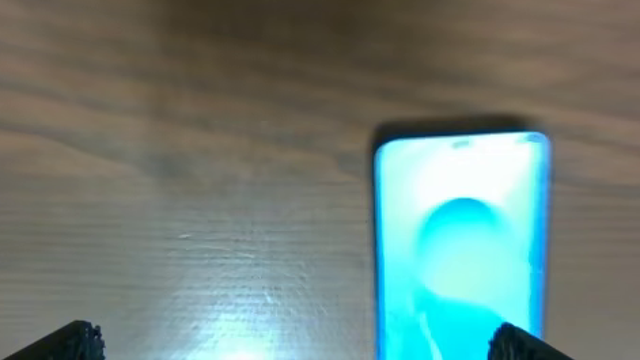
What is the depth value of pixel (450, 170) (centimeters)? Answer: 18.7 centimeters
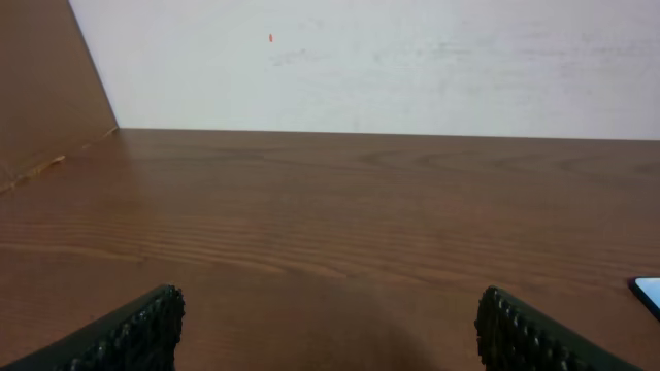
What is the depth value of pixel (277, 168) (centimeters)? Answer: 51.7 centimeters
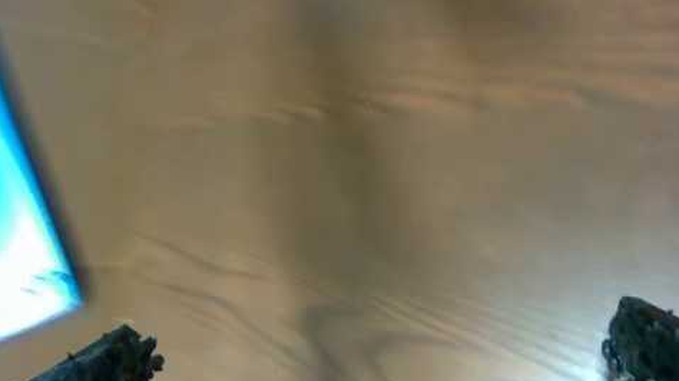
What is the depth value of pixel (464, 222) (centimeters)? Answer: 35.3 centimeters
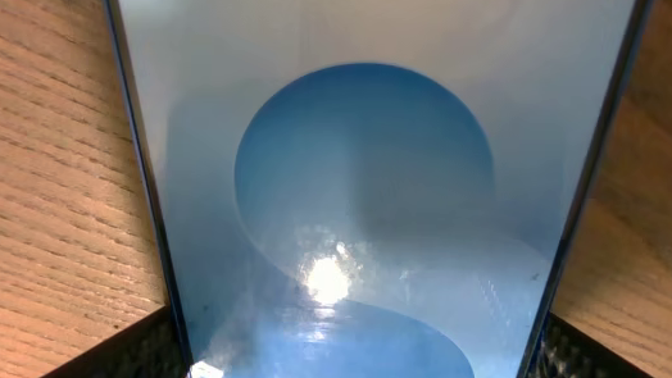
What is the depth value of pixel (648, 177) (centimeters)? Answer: 7.6 centimeters
